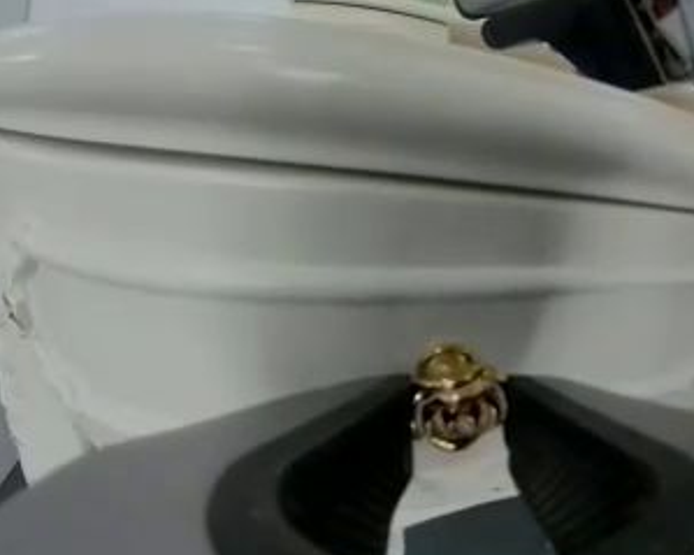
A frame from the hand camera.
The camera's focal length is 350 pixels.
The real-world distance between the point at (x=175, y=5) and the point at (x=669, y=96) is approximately 75 centimetres.
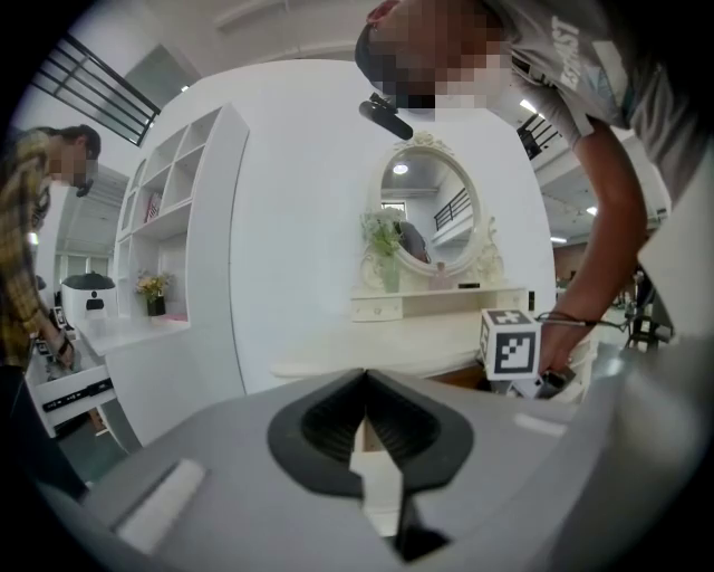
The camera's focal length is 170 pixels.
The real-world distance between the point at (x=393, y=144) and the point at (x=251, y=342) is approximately 119 centimetres.
